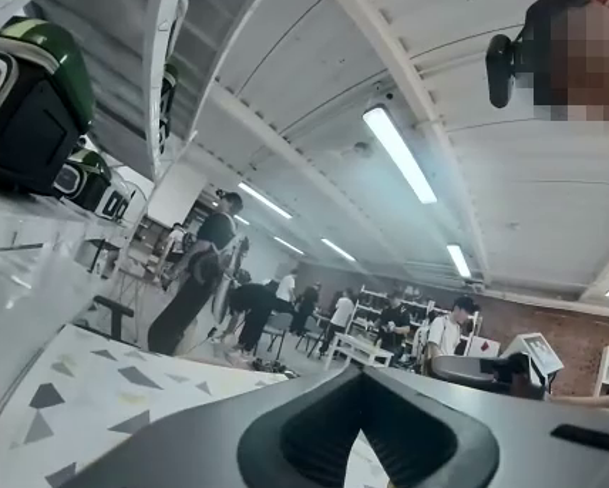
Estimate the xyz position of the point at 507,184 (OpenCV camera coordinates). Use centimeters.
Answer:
(209.6, -70.0, 160.0)

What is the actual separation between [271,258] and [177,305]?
368.2 cm

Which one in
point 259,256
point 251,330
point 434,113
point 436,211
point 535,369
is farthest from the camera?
point 259,256

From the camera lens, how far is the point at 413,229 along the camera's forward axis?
11.359 ft

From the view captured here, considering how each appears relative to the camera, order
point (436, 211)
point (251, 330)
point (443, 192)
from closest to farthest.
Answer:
point (443, 192), point (436, 211), point (251, 330)

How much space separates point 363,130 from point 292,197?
2.63m

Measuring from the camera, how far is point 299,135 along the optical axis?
2.77 metres

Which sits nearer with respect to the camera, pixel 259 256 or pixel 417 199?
pixel 417 199

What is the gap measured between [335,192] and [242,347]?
279.1 centimetres

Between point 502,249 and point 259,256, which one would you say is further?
point 259,256

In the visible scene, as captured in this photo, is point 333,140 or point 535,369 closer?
point 535,369

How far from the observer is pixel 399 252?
4.47 meters

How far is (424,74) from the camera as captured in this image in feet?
4.14

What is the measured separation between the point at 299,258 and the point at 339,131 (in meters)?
2.95

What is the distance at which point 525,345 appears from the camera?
16.1 centimetres

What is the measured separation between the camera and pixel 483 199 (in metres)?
2.00

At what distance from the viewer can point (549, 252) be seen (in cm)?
185.9

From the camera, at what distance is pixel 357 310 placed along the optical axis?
4.38 m

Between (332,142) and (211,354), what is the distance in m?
3.09

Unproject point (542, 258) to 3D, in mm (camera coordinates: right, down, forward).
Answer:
(3656, 162, 2043)

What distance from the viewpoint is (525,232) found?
1929 millimetres

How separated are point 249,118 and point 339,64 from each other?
4.831ft

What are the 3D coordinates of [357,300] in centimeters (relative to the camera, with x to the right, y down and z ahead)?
(113.3, 124.9, 445.1)
